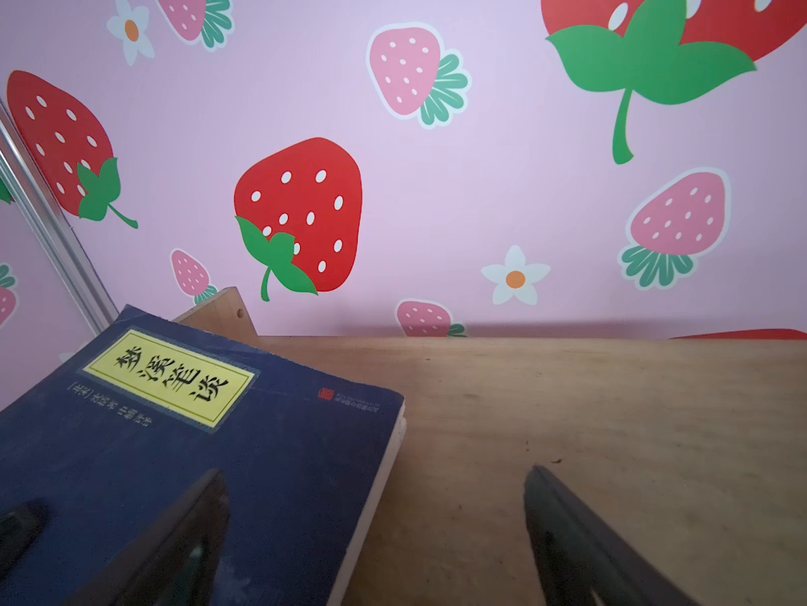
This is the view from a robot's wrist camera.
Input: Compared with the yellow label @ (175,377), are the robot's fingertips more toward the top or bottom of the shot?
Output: Bottom.
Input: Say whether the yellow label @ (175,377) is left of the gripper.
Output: Yes.
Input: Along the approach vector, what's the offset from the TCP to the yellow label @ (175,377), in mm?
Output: 77
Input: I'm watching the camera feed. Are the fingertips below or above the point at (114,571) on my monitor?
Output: Above.
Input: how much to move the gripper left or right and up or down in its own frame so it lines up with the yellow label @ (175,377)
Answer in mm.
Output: left by 101 / down by 25
